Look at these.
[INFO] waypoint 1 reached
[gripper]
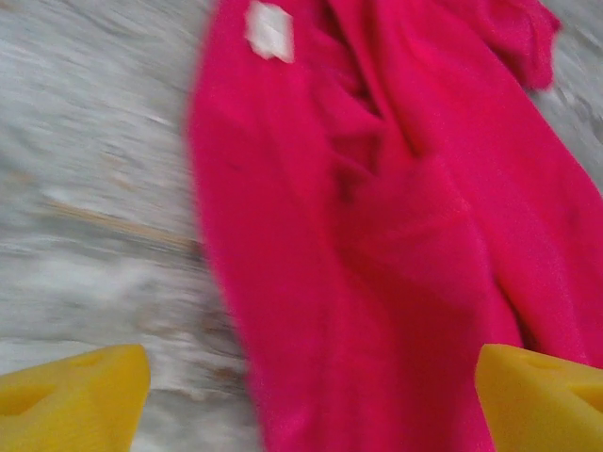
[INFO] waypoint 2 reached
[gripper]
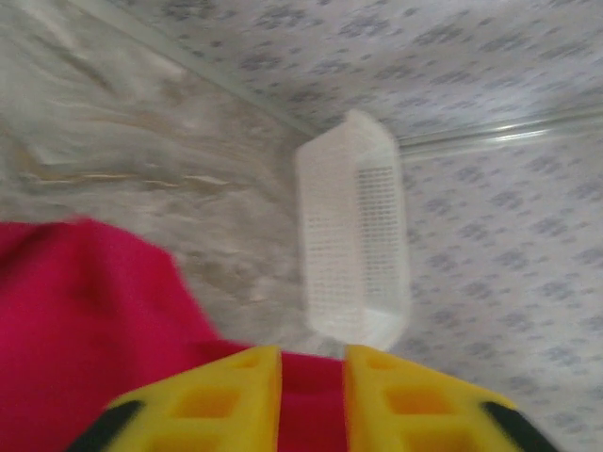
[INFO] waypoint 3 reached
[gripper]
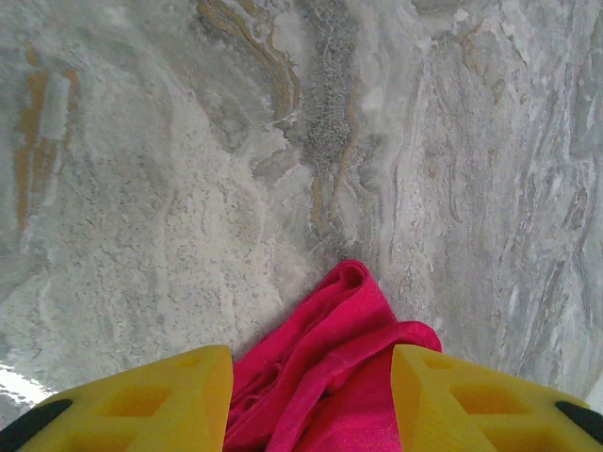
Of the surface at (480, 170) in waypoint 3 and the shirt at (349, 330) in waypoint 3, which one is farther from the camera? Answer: The surface at (480, 170) in waypoint 3.
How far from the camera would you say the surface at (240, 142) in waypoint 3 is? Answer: 5.8 in.
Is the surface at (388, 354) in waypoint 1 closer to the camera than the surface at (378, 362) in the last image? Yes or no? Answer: Yes.
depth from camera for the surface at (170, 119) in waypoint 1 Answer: 6.1 in.
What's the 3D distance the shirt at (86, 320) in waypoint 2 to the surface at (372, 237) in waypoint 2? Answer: 21.8 in.
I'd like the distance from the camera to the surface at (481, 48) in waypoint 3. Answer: 8.4 in.
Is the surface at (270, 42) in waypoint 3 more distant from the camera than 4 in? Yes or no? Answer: Yes.
